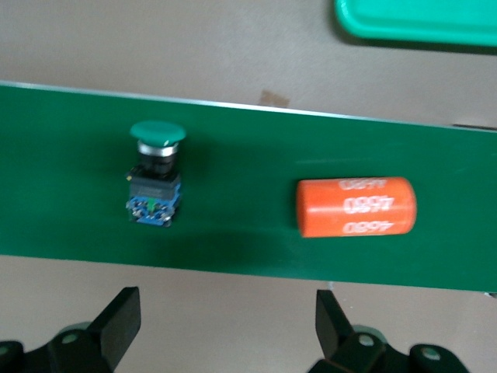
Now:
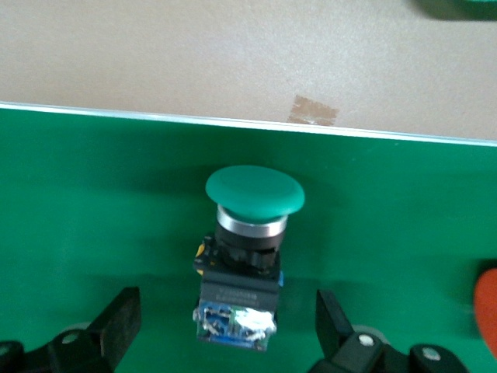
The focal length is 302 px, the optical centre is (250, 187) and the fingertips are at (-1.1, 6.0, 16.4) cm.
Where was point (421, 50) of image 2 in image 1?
[339, 63]
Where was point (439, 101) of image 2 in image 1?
[353, 95]
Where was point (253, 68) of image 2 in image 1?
[235, 71]
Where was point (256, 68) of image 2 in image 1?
[237, 71]
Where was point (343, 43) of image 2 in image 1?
[292, 57]
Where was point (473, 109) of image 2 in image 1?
[373, 100]
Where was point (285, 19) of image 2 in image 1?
[255, 41]
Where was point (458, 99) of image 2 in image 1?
[364, 94]
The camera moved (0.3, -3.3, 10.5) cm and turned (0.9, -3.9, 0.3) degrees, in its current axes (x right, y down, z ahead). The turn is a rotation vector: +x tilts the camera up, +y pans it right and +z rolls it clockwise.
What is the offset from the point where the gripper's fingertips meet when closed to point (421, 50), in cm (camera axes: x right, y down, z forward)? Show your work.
Same point in image 1: (339, 63)
Lens distortion: small
With the camera's turn undone = (339, 63) rotated by (-0.9, 3.9, -0.3) degrees = (361, 65)
Disparity in x = 361 - 421 = -60 px
Pixels from centre = 361 - 250 = 111 px
Depth = (focal length * move right - pixels from centre * move ahead) / disparity = (302 * 0.3 - 111 * 10.5) / (-60) = (90.6 - 1165.5) / (-60) = -1074.9 / (-60) = 17.9 cm
Right of the camera ≈ 10.2 cm
Down from the camera ≈ -8.3 cm
Offset = (right, down, depth) - fingertips = (10.2, -8.3, 17.9) - (-1.1, 6.0, 16.4) = (11.3, -14.3, 1.5) cm
Between the fingers? no
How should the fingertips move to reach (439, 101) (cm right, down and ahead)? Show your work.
Same point in image 1: (353, 95)
Lens distortion: small
With the camera's turn undone = (353, 95) rotated by (-0.9, 3.9, -0.3) degrees = (375, 97)
Disparity in x = 375 - 439 = -64 px
Pixels from centre = 375 - 250 = 125 px
Depth = (focal length * move right - pixels from centre * move ahead) / disparity = (302 * 0.3 - 125 * 10.5) / (-64) = (90.6 - 1312.5) / (-64) = -1221.9 / (-64) = 19.1 cm
Right of the camera ≈ 12.2 cm
Down from the camera ≈ -5.5 cm
Offset = (right, down, depth) - fingertips = (12.2, -5.5, 19.1) - (-1.1, 6.0, 16.4) = (13.3, -11.5, 2.7) cm
Between the fingers? no
